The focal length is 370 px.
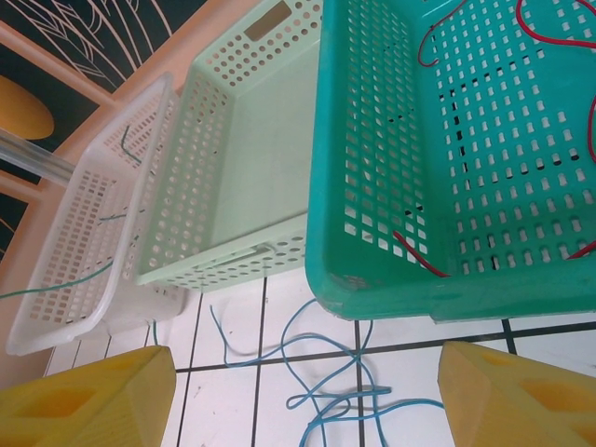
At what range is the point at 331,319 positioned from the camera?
292 mm

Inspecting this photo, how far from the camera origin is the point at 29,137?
28.67 inches

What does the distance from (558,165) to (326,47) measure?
169 millimetres

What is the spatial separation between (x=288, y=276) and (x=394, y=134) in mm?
156

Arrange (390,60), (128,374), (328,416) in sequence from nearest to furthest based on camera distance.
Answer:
(128,374) → (328,416) → (390,60)

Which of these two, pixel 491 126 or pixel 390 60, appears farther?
pixel 390 60

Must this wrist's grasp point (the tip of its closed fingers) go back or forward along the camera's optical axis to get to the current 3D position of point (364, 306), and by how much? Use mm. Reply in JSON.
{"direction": "forward", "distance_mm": 64}

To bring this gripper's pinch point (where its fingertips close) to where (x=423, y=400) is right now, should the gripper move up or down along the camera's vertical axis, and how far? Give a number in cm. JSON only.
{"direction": "down", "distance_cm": 7.2}

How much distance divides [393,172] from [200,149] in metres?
0.296

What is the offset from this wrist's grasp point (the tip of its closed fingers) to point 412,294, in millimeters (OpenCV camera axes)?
(43, -8, 52)

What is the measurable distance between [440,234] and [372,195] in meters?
0.067

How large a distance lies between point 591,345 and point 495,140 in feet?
0.469

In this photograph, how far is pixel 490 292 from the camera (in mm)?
127

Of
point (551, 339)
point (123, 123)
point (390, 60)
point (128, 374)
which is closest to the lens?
point (128, 374)

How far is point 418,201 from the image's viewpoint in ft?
0.849

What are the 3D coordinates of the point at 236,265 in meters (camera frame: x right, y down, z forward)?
(-0.054, 0.034, 0.322)

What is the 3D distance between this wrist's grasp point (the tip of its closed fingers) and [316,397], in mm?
200

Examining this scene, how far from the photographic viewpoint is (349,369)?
264mm

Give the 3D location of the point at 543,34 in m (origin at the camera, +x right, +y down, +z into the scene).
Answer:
(0.180, -0.141, 0.267)

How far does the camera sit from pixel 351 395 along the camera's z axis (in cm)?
25.2

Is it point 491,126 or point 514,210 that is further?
point 491,126

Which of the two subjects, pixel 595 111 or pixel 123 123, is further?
pixel 123 123

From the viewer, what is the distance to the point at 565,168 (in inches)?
8.75

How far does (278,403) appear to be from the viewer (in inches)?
11.46

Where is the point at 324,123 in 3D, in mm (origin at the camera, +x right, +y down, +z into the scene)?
(16, -63, 224)

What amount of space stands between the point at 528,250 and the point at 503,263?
0.051ft

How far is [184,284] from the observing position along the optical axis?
14.87 inches
